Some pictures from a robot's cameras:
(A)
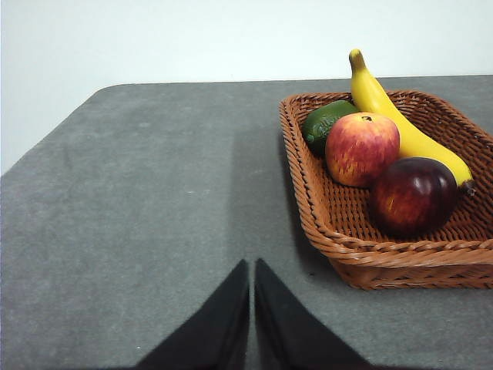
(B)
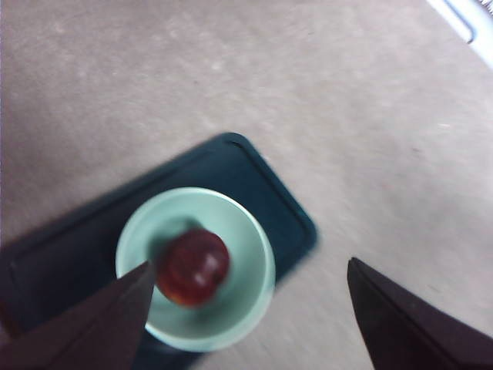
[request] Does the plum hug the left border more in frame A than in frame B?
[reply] No.
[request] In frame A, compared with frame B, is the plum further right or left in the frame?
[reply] Right.
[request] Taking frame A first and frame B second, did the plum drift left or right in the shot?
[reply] Left.
